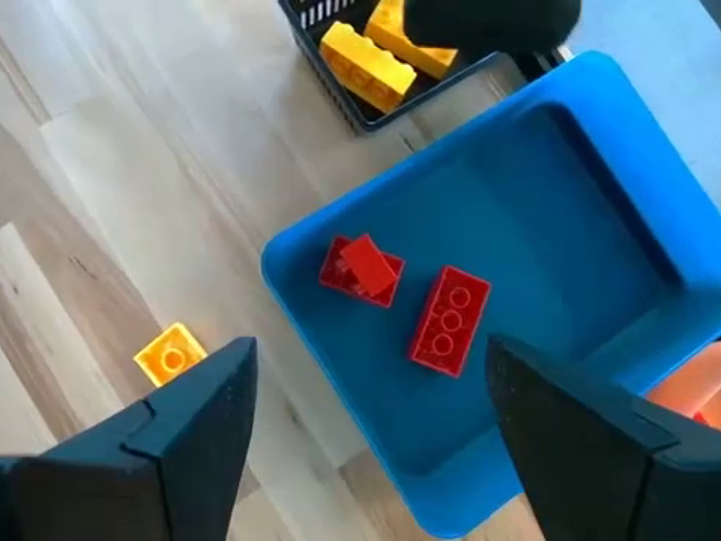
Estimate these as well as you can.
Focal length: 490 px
Input: From the camera, how far is pixel (235, 30)? [centimetres]
Output: 34.6 centimetres
Input: What is the distance between the camera and the blue bin at (682, 257)? [centimetres]
Output: 35.4 centimetres
Input: Roughly how far is pixel (168, 370) from the blue bin at (682, 257) in the actual scene? [centimetres]
Output: 35.4 centimetres
